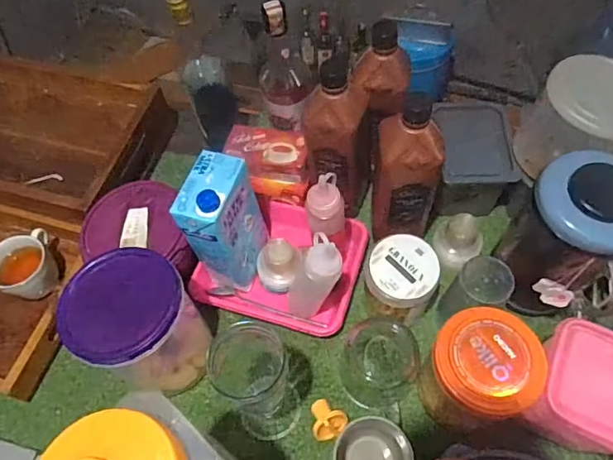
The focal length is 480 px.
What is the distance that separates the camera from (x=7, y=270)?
677mm

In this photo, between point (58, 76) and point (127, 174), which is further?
point (58, 76)

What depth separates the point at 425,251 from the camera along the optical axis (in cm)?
59.0

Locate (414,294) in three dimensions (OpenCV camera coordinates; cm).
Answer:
(12.8, 7.6, 56.9)

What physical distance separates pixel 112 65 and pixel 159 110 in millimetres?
1843

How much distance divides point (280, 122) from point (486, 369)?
43.4cm

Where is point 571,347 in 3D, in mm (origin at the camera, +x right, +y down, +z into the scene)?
(270, 120, 493)

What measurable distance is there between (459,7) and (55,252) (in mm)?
1592

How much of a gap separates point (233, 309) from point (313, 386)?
0.15 meters

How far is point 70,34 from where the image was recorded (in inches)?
92.68

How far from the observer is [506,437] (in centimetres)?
57.0

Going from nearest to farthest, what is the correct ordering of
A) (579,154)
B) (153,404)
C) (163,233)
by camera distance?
1. (153,404)
2. (579,154)
3. (163,233)

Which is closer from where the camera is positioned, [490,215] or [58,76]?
[490,215]

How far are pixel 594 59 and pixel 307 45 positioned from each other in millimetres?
1594

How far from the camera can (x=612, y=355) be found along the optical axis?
0.50 metres

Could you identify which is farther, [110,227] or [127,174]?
[127,174]

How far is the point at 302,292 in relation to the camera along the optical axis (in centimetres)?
66.8

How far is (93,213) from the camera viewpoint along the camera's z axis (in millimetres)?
662

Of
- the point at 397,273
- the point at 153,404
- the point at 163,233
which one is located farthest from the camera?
the point at 163,233

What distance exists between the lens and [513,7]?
166.1 cm

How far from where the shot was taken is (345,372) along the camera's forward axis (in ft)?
2.07

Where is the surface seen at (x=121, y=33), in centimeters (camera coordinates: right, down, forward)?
(-89.0, -94.4, 232.2)

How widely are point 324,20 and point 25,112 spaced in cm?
136.1
